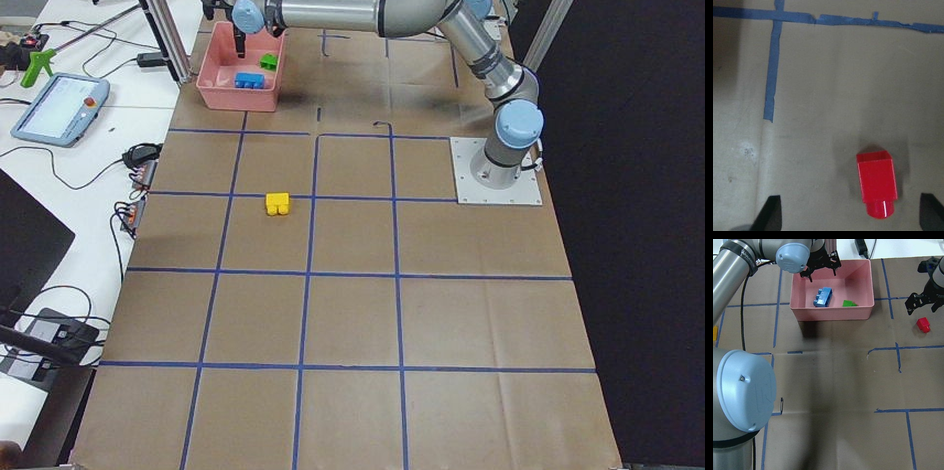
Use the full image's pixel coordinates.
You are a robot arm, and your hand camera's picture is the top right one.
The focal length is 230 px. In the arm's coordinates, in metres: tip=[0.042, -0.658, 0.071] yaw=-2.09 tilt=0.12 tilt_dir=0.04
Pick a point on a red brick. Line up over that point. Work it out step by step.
Red brick: pixel (876, 183)
Where the gripper would land: (849, 173)
Error right in the image ~ 0.024 m
Error up in the image ~ -0.001 m
Image right, in the arm's axes = (cos(yaw), sin(yaw)) = (cos(-2.09), sin(-2.09)) = (-0.496, -0.868)
Image up, in the arm's axes = (-sin(yaw), cos(yaw)) = (0.868, -0.496)
Move = error right * image right + error up * image up = 0.024 * (-0.496, -0.868) + (-0.001) * (0.868, -0.496) = (-0.013, -0.020) m
New position = tip + move = (0.042, -0.658) + (-0.013, -0.020) = (0.029, -0.678) m
Distance to move = sqrt((-0.013)**2 + (-0.020)**2) = 0.024 m
Already lined up (within 0.02 m)? 0.024 >= 0.02, so no
